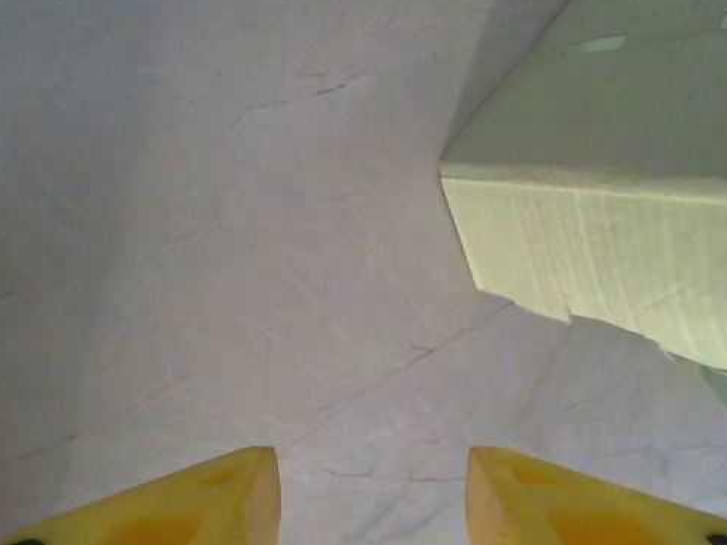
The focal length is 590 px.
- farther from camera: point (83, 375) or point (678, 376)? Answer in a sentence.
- Point (678, 376) sits farther back.
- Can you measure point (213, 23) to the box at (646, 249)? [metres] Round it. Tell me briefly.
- Estimated: 0.11 meters.
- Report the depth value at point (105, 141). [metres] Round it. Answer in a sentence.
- Its depth is about 0.13 meters.
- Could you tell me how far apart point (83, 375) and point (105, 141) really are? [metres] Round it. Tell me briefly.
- Somewhere around 0.05 meters.
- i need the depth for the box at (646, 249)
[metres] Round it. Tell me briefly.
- Approximately 0.12 meters.
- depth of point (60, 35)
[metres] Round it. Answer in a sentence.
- The camera is 0.12 meters from point (60, 35).
